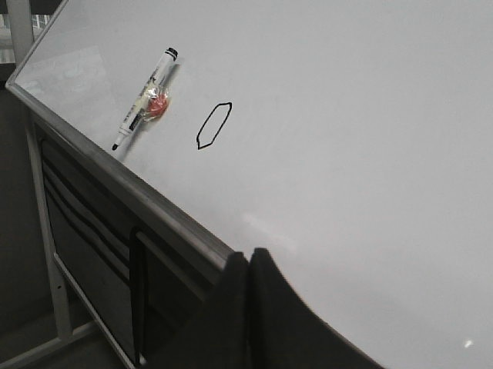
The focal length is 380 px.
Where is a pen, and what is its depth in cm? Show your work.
Location: (134, 117)
Endpoints: (115, 149), (174, 50)
Size in the image = √((174 - 115)² + (149 - 50)²) = 115 px
True size ≈ 13.8 cm
Depth = focal length · true size / size in the image = 380 · 13.8 / 115 = 45.6 cm
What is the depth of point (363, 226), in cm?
26.8
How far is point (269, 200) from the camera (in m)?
0.320
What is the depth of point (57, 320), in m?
1.125
